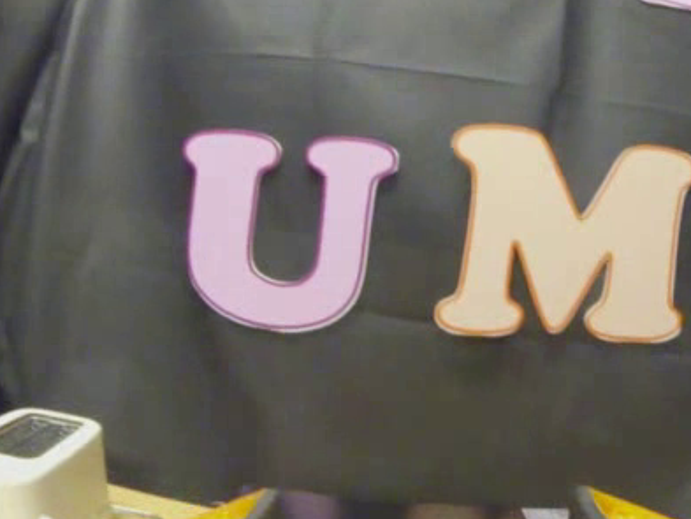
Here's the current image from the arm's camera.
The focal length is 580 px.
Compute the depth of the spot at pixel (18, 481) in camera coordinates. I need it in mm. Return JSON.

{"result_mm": 431}

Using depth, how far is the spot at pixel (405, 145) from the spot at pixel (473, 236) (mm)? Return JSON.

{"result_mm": 169}

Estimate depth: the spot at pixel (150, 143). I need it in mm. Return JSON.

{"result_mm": 817}

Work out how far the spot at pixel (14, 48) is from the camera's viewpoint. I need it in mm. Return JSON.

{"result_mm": 805}

